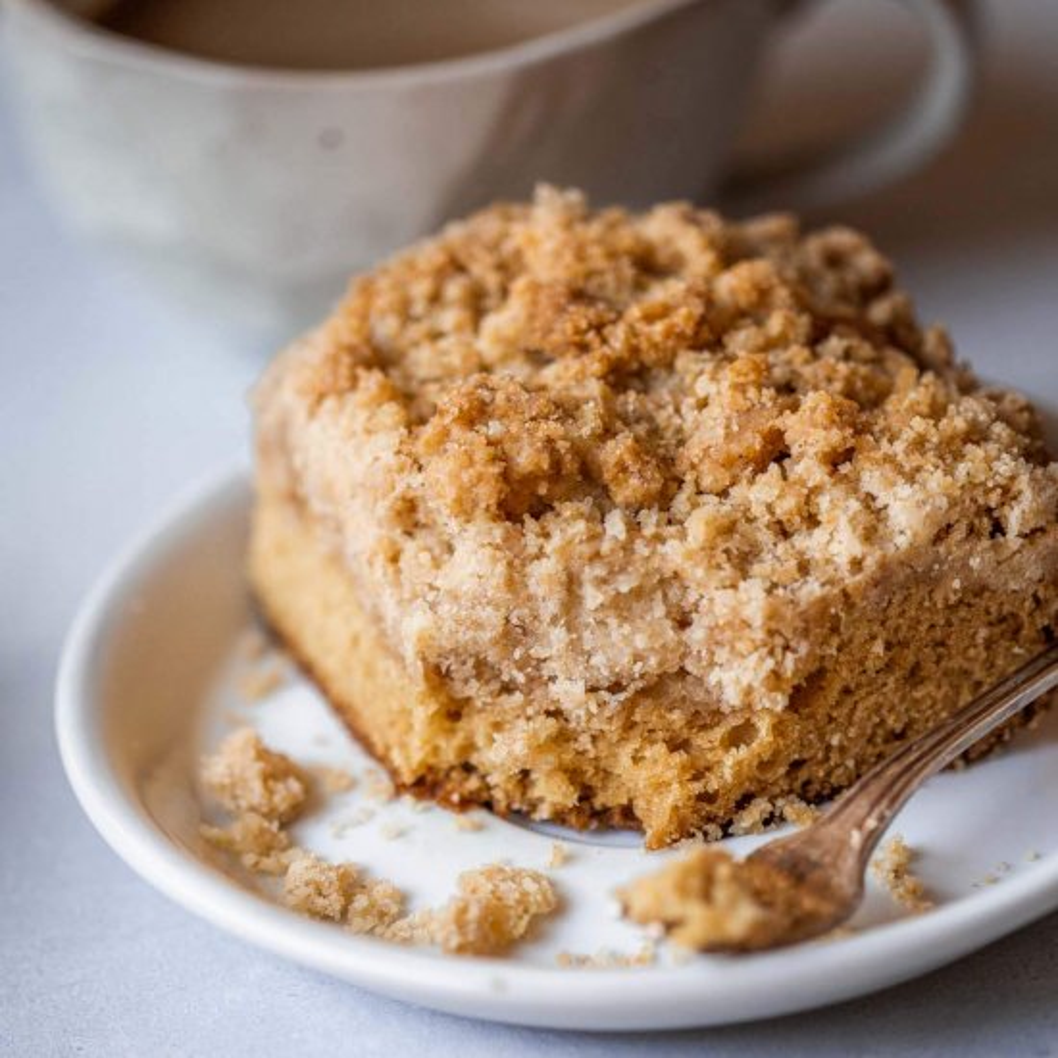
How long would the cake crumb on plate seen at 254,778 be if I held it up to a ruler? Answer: 0.013m
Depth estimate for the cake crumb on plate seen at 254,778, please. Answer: 0.320m
